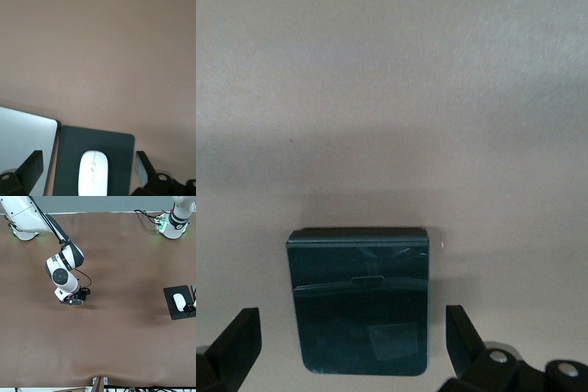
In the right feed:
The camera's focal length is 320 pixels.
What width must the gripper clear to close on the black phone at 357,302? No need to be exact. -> 7 cm
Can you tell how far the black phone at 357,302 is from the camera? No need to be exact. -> 16 cm
